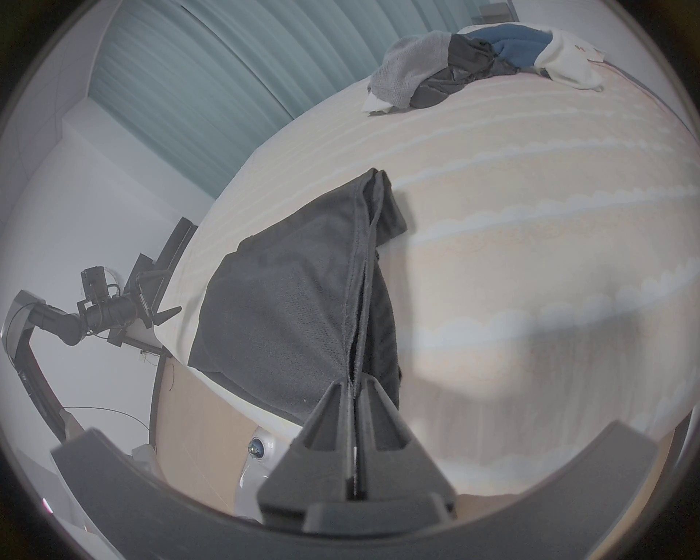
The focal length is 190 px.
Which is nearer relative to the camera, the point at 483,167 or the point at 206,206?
the point at 483,167

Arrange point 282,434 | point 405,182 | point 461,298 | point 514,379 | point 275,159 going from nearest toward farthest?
point 514,379 < point 461,298 < point 282,434 < point 405,182 < point 275,159

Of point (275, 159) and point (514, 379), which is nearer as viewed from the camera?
point (514, 379)

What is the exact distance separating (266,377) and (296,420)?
39 mm

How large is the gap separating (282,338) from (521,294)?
0.161 meters

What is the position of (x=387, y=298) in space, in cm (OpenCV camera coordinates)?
(2.4, 1.2, 11.9)

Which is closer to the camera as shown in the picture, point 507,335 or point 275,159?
point 507,335

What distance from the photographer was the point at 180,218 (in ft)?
5.687

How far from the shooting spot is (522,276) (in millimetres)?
87

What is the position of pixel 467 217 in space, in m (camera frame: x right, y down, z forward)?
(0.087, -0.047, 0.122)

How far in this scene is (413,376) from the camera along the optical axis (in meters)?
0.098

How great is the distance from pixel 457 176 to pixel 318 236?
137mm

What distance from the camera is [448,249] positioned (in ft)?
0.394

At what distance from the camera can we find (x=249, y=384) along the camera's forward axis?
0.135m

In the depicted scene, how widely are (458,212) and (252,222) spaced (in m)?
0.357

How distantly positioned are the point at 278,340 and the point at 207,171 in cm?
260.6

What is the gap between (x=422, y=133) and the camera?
0.197 metres

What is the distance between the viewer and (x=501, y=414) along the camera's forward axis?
0.066 metres

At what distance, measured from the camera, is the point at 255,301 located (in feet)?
0.550

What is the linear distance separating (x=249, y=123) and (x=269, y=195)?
164.9 cm

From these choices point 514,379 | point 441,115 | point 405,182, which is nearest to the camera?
point 514,379

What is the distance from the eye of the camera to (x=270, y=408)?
132mm

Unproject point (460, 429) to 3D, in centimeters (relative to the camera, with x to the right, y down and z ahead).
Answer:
(5.7, 7.6, 7.3)
